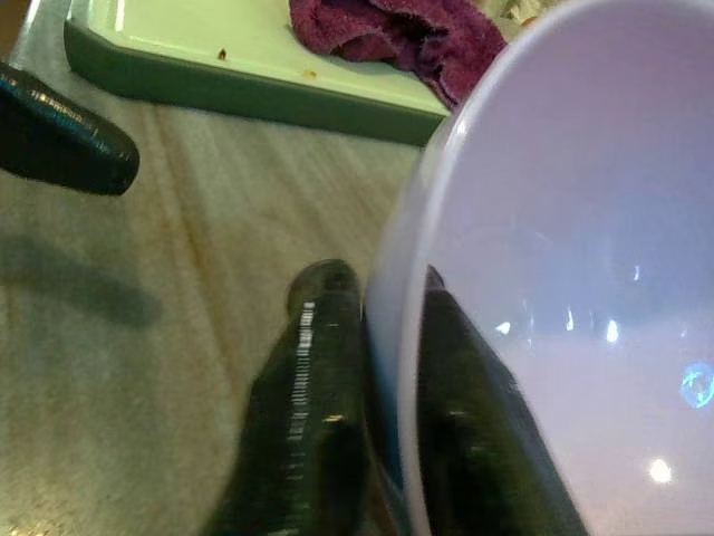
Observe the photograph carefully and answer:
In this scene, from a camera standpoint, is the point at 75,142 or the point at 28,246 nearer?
the point at 75,142

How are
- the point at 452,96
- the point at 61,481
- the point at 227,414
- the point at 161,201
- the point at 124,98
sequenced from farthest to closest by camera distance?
the point at 452,96, the point at 124,98, the point at 161,201, the point at 227,414, the point at 61,481

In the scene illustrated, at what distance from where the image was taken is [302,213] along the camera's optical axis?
207 millimetres

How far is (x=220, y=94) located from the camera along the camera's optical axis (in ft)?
0.79

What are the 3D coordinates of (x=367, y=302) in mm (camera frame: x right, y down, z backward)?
(2, 7, -79)

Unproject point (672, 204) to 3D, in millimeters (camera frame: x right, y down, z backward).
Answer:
(94, -16, -133)

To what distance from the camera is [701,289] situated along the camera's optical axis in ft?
0.47

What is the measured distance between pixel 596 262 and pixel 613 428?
0.165 feet

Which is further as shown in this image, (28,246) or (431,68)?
(431,68)

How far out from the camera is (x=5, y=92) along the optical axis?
0.11 meters

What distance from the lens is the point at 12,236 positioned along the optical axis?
0.15 metres

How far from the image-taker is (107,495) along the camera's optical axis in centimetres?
10.6

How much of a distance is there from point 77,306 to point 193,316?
0.03 m

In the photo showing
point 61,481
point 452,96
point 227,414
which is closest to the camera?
point 61,481

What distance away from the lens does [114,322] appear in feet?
0.45

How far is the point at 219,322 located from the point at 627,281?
133 mm

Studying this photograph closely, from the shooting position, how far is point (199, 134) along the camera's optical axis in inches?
8.85

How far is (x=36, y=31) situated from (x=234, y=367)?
0.22m

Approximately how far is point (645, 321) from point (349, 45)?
9.55 inches

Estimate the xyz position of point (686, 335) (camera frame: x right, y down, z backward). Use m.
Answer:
(0.106, 0.025, -0.144)

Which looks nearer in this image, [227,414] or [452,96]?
[227,414]

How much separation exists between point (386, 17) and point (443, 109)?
7.5 cm

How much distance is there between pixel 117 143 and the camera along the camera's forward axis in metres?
0.12
